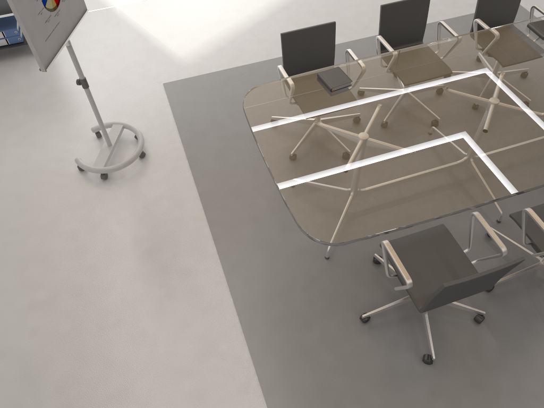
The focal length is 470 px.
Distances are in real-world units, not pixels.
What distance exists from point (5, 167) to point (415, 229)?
10.3 ft

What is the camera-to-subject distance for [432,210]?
95.7 inches

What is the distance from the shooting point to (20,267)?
3.12 metres

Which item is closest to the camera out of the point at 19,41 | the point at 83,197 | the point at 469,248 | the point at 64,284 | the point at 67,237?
the point at 469,248

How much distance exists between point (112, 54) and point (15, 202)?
185 cm

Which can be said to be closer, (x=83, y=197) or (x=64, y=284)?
(x=64, y=284)

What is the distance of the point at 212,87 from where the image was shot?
4227 mm

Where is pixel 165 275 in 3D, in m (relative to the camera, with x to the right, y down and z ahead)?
(-0.69, 0.46, 3.06)

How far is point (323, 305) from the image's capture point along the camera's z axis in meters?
2.90

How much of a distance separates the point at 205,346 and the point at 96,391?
25.1 inches

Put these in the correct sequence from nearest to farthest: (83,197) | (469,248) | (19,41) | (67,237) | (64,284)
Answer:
(469,248)
(64,284)
(67,237)
(83,197)
(19,41)

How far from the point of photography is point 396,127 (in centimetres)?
282

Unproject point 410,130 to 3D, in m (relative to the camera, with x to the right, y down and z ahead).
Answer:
(0.83, -0.44, 2.80)

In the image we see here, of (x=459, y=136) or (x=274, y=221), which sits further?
(x=274, y=221)

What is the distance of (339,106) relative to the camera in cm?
295

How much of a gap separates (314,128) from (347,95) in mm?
376

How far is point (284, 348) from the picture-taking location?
274 centimetres

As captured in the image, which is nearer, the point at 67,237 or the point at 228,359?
the point at 228,359

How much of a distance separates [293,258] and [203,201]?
81cm

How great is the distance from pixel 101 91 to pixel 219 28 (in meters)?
1.40

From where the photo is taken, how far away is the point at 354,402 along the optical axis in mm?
2547

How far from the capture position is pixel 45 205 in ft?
11.3

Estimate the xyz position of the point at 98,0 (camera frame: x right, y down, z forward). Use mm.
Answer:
(-1854, -2165, 5020)
